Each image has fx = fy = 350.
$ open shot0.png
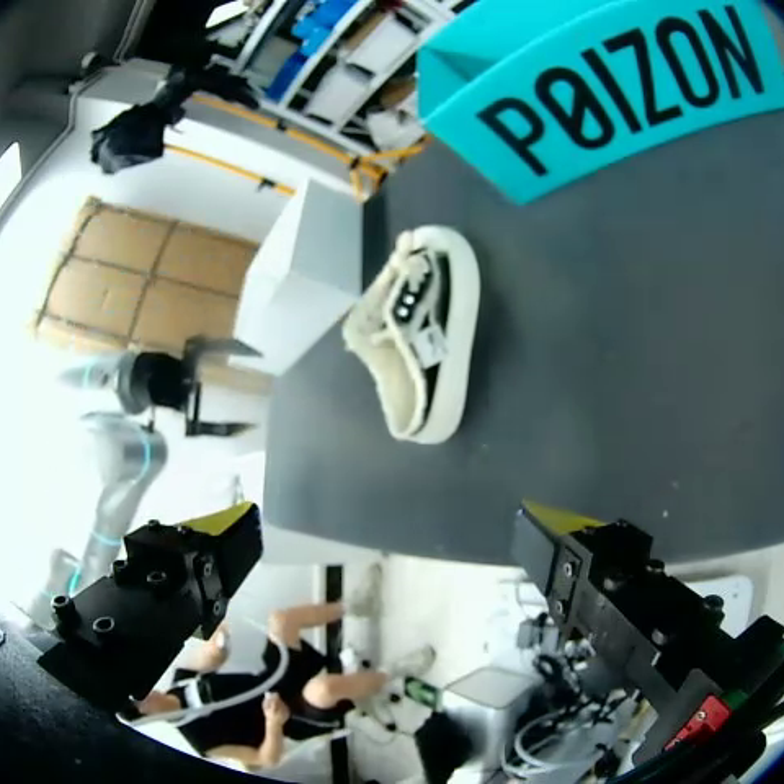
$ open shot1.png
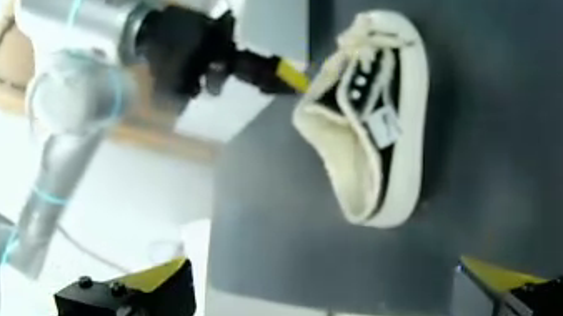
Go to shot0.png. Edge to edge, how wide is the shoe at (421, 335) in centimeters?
around 14.2 cm
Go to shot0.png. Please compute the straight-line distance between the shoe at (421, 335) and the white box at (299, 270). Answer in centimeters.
around 28.9 cm
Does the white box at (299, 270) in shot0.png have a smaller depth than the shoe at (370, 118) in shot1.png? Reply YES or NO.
NO
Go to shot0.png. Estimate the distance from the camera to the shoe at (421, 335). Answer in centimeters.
around 33.0 cm
